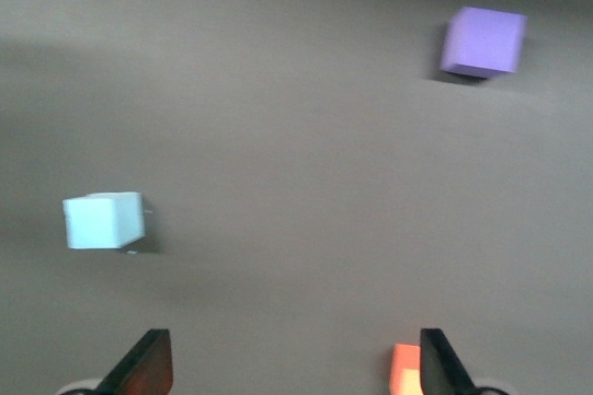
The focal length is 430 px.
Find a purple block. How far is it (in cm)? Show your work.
Pixel: (483, 38)
Endpoints: (478, 75), (488, 9)
Span in pixels = √((488 - 478)² + (75 - 9)²) = 67 px
Real span ≈ 6.8 cm
Depth = focal length × real span / span in pixels = 430 × 6.8 / 67 = 43.6 cm
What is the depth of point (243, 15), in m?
0.511
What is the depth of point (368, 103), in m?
0.518
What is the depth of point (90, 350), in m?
0.586
